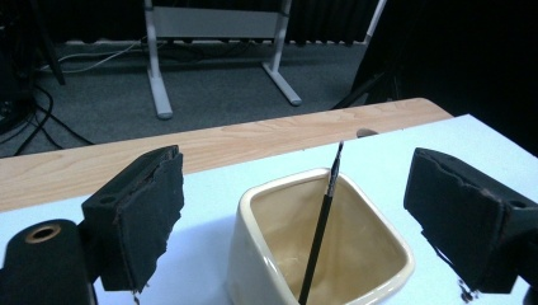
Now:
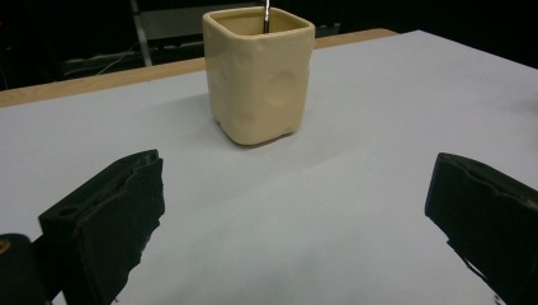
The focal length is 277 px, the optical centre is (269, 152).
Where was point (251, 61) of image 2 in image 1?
out of view
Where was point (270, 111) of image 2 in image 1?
out of view
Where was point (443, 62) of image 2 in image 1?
[505, 180]
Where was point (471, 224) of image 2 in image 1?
on the gripper
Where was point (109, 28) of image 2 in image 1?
[118, 14]
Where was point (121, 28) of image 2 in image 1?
[131, 16]
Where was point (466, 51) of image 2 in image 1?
[528, 160]
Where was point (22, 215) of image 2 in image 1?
out of view
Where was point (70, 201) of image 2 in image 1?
on the gripper
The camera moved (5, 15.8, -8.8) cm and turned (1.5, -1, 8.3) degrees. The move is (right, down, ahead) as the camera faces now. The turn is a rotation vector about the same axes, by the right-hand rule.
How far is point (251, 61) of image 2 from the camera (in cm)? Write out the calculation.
Match in image 1: out of view, so can't triangulate
Estimated depth ~ 21.7 cm
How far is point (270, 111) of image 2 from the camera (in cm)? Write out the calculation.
Match in image 1: out of view, so can't triangulate
Estimated depth ~ 25.7 cm
